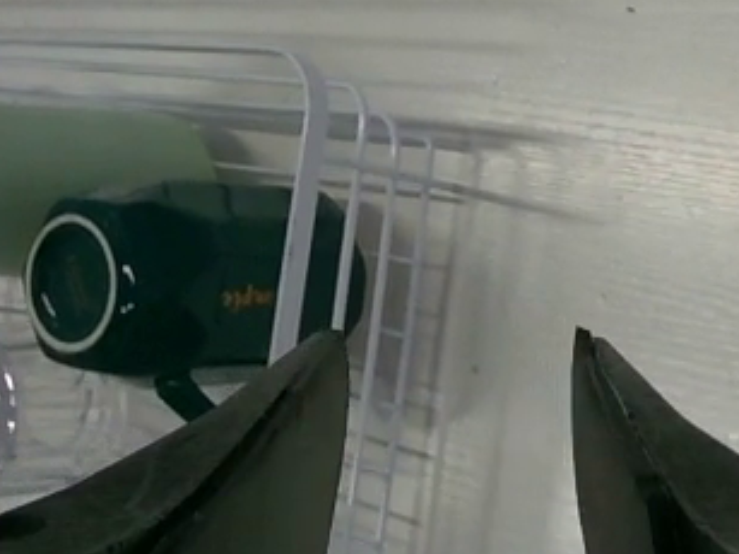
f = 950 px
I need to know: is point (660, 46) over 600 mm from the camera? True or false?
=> false
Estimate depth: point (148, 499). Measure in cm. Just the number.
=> 8.7
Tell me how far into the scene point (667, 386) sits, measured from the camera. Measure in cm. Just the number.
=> 34.3
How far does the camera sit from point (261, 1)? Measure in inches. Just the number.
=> 18.5
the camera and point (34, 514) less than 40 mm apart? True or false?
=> false
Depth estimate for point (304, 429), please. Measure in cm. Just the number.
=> 12.1
